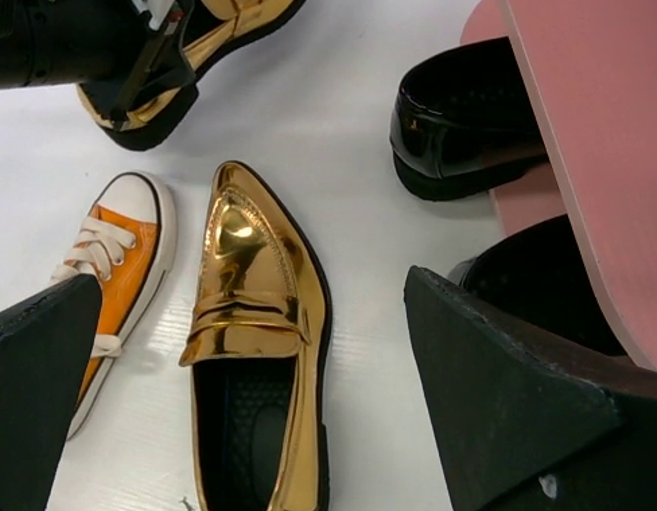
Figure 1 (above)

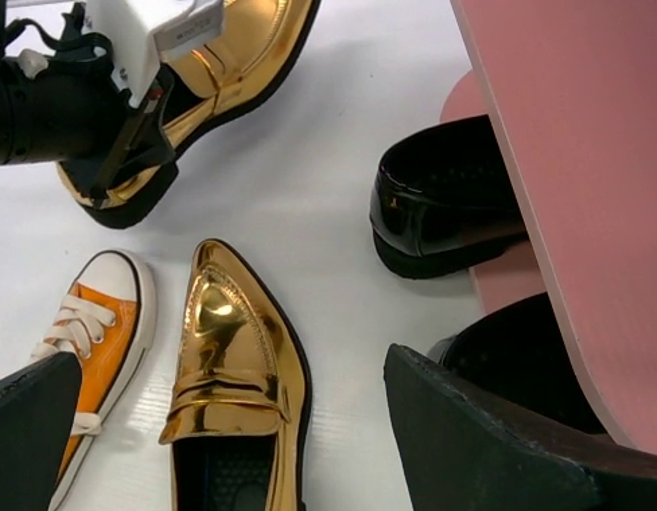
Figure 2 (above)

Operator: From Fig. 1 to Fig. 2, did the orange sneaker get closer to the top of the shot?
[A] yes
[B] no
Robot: [B]
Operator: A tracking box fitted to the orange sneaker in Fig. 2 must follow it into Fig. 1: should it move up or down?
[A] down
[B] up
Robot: [B]
